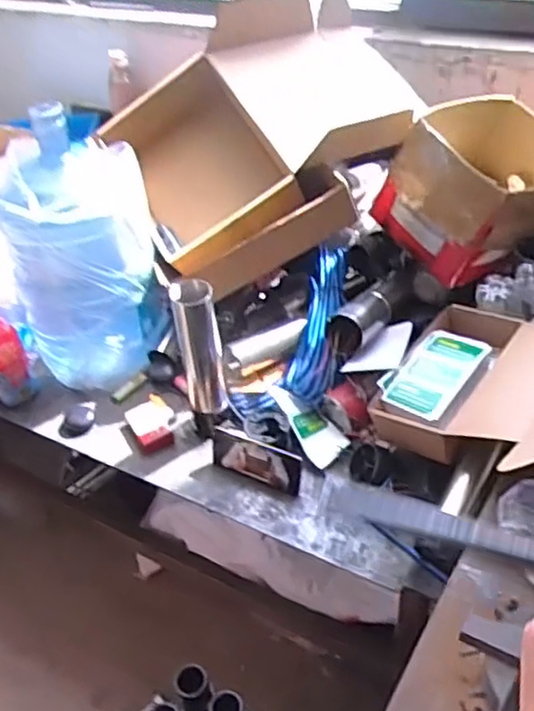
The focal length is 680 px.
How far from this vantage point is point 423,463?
1.05 metres

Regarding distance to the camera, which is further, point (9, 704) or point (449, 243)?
point (9, 704)

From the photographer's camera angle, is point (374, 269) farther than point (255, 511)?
Yes

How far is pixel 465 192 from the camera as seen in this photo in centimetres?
114.6

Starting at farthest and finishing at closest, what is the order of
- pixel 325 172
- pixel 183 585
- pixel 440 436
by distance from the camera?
1. pixel 183 585
2. pixel 325 172
3. pixel 440 436

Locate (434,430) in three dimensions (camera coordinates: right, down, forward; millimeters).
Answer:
(252, 113, 1022)

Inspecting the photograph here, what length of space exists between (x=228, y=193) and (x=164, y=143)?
168 millimetres

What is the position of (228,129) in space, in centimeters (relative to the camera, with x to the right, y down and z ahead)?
(-8.2, -46.8, 142.5)

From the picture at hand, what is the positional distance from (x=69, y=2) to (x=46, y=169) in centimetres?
135.8

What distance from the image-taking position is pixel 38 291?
122.6 centimetres

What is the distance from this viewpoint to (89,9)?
7.385ft

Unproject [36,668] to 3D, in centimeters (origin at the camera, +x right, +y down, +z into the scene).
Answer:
(-54.7, 74.3, 155.6)

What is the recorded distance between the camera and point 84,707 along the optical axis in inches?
59.61

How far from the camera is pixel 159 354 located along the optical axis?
1342 mm

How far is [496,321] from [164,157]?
75.7cm

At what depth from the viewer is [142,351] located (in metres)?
1.34

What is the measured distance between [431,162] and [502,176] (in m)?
0.33

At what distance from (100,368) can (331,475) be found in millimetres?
499

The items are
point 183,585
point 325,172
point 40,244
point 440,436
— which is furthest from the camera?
point 183,585

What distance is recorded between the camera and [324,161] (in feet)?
4.08

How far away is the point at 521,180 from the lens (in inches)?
56.11

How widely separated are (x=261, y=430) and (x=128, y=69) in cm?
138.9

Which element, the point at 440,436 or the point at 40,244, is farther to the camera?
the point at 40,244
